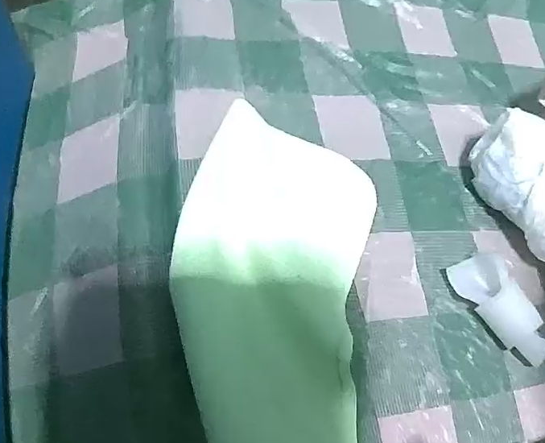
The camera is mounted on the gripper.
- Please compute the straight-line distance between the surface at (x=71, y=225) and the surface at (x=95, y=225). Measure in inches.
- Looks like 0.5 inches.
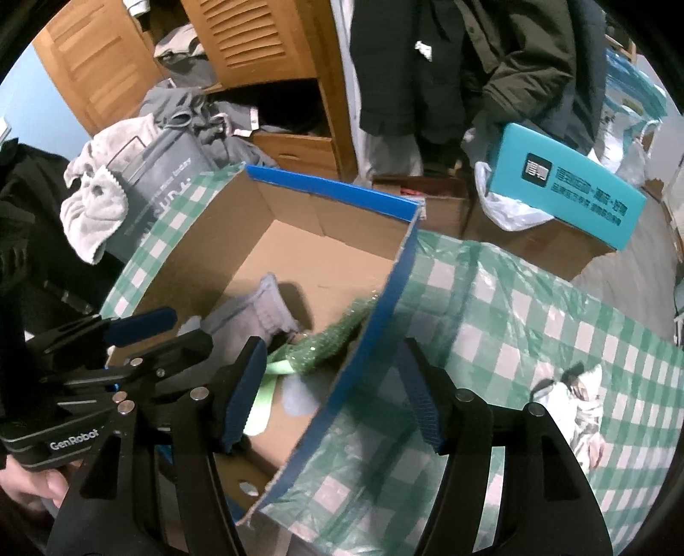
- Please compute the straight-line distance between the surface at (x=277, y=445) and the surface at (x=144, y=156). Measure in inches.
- Looks like 22.8 inches.
